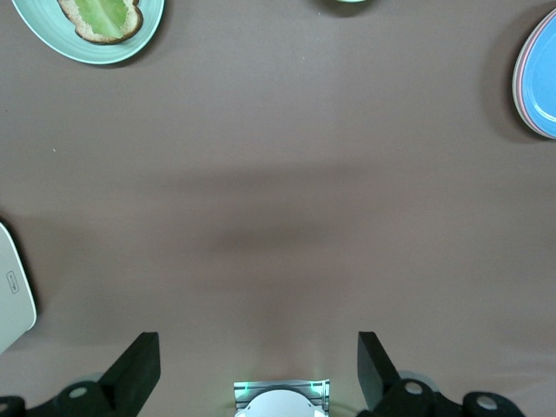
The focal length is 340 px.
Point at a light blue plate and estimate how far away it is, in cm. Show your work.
Position in the image: (539, 69)
Edge pixels: (538, 34), (538, 129)
Span in pixels = 129 - 34 = 95 px
Physical span ≈ 13.0 cm
Distance = focal length × physical span / span in pixels = 340 × 13.0 / 95 = 46.5 cm
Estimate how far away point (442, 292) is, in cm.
61.9
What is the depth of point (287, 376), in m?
0.675
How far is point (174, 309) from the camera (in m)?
0.617
